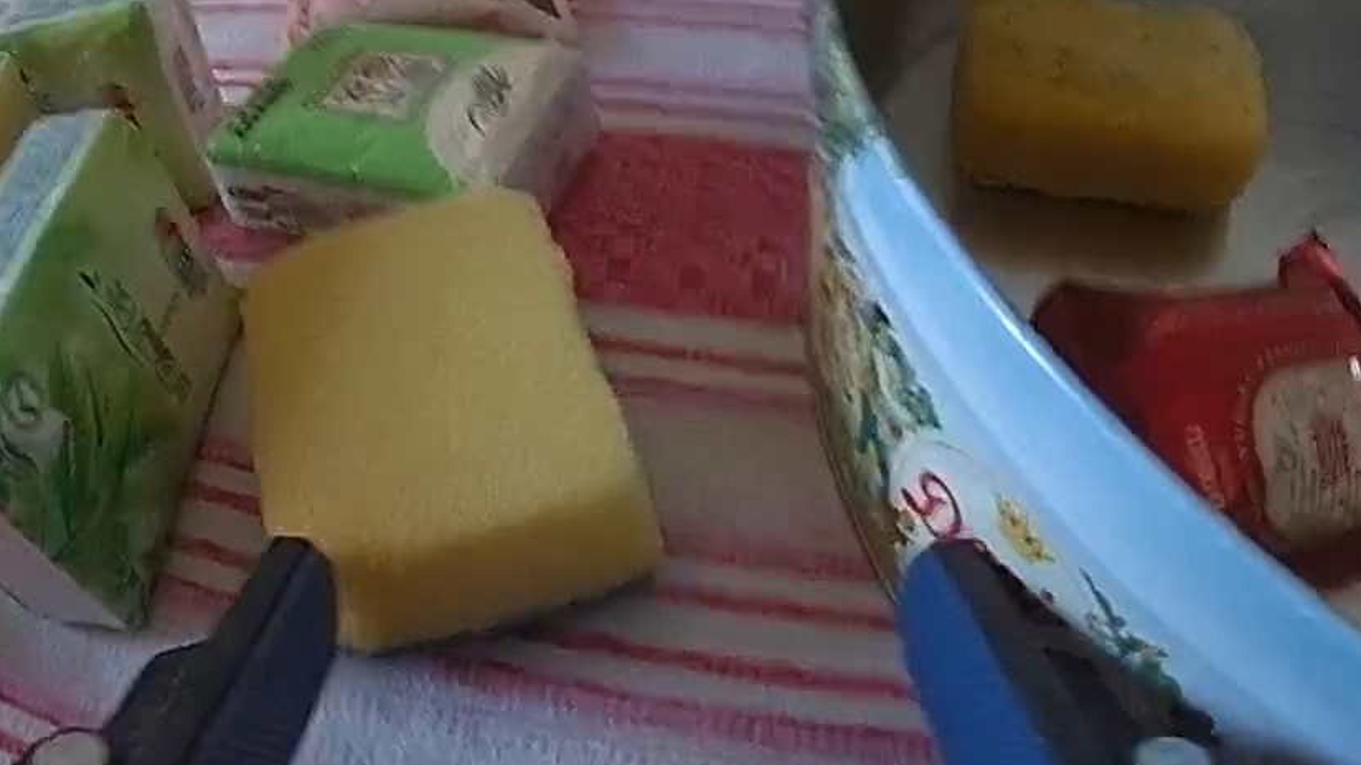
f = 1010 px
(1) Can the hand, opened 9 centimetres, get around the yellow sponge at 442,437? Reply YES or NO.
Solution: YES
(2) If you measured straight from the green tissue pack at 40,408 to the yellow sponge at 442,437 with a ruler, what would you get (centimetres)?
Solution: 6.1
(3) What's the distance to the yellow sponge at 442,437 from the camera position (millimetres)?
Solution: 143
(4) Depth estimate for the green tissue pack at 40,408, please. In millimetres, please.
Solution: 133
